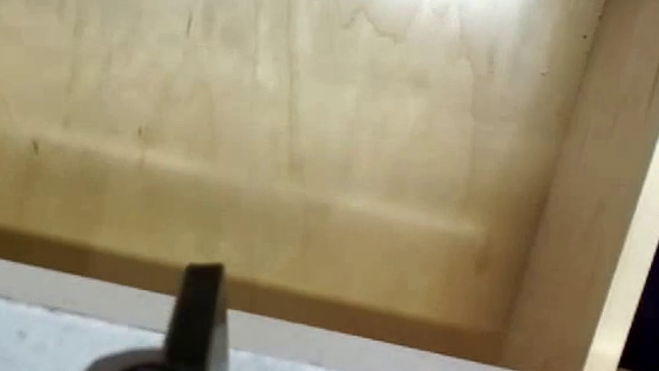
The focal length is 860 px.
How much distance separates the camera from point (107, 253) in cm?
40.0

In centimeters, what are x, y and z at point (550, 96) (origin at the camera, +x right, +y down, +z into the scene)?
(10.2, -4.1, 40.2)

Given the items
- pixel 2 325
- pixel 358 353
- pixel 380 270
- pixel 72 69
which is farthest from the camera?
pixel 380 270

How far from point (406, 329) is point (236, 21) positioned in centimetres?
16.7

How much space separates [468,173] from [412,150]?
0.095 ft

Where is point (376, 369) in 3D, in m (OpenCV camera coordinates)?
(0.014, 0.057, 0.265)

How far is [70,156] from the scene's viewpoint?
0.391 m

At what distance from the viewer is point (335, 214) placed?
0.405m

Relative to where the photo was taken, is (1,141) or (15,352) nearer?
(15,352)

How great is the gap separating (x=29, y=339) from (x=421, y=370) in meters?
0.121

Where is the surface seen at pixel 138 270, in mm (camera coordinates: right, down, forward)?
(-91, 40, 403)

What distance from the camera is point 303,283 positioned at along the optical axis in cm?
40.9

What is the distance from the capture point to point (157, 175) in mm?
396

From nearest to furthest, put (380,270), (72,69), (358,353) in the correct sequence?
(358,353) → (72,69) → (380,270)

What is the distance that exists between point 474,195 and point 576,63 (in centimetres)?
7.6

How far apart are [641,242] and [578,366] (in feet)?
0.178

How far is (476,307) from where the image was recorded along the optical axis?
1.370 ft

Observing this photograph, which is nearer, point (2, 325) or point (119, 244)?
point (2, 325)

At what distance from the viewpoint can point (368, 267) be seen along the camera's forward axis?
410mm

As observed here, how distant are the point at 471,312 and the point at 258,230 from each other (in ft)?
0.365

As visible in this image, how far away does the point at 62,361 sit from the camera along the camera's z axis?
249 millimetres

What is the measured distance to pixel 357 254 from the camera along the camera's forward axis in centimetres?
40.9
